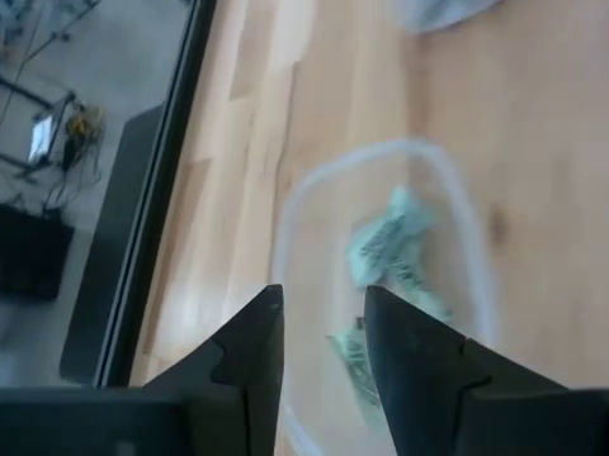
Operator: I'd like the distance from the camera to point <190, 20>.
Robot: 42.5 cm
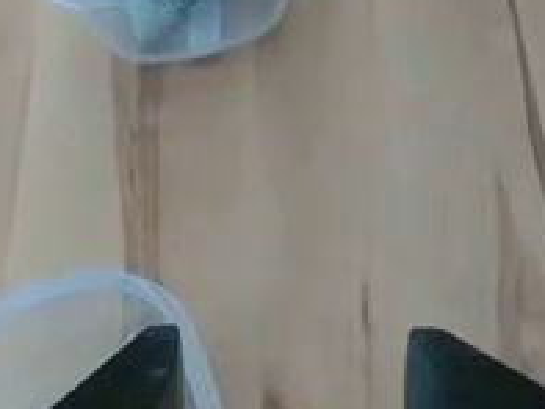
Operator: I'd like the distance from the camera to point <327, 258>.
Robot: 26.7 cm
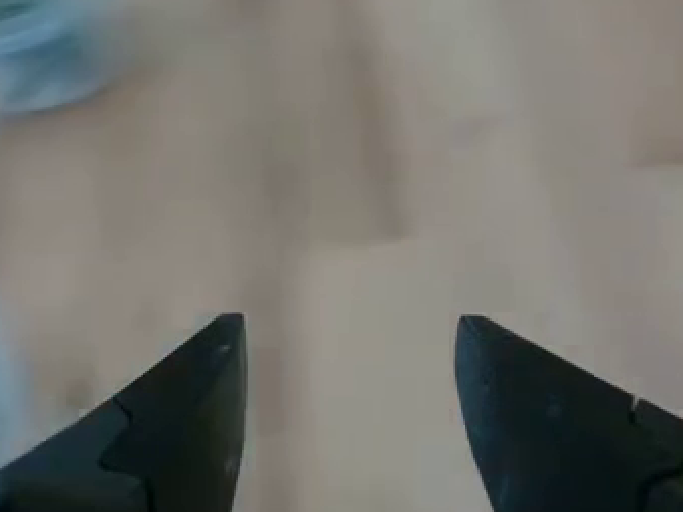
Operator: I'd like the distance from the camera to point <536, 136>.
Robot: 25.8 cm
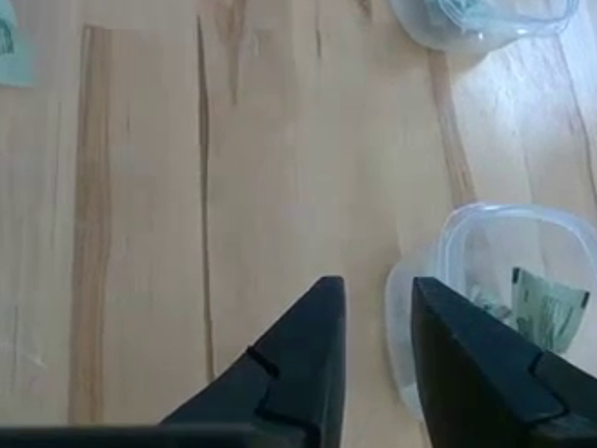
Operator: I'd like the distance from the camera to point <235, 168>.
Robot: 23.2 cm
